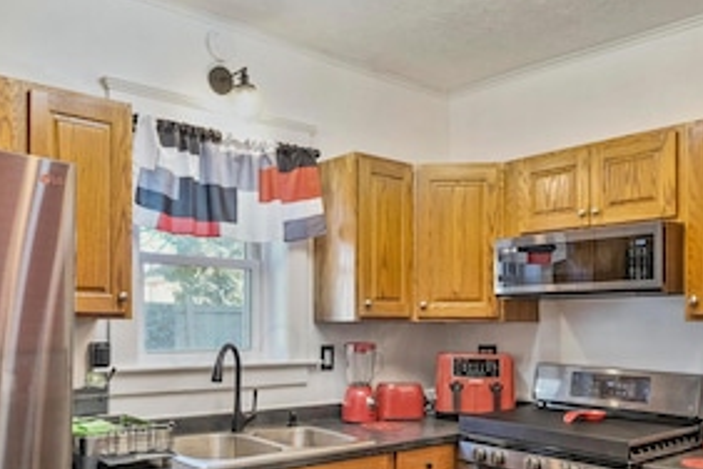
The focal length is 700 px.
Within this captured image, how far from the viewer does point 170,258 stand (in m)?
3.04

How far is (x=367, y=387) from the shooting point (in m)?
3.37

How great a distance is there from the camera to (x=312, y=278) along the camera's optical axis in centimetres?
341

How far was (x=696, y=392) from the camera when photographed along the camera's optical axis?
117 inches

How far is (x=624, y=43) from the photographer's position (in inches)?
136

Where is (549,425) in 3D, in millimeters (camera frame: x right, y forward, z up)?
(819, 2831, -797)

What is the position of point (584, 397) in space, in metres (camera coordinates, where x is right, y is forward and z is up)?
(1.12, 3.31, -0.79)

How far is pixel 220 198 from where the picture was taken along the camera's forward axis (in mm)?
3040

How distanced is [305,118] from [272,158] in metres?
0.38

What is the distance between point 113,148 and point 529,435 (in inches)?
74.9

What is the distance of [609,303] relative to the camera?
335 centimetres

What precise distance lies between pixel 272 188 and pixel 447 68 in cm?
121

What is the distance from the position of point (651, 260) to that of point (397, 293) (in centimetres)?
112

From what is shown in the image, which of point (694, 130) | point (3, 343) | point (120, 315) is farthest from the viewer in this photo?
point (694, 130)

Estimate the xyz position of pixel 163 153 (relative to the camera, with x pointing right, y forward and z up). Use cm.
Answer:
(-76, 287, 31)

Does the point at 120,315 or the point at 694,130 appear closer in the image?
the point at 120,315

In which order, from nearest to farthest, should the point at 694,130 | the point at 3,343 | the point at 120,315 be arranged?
the point at 3,343
the point at 120,315
the point at 694,130

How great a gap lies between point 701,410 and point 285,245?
1.99 meters

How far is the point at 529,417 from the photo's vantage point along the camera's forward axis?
308cm

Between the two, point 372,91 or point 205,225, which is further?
point 372,91

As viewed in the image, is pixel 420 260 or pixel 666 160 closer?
pixel 666 160

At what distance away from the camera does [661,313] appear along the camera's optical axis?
10.4 feet

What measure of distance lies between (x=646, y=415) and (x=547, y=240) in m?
0.90
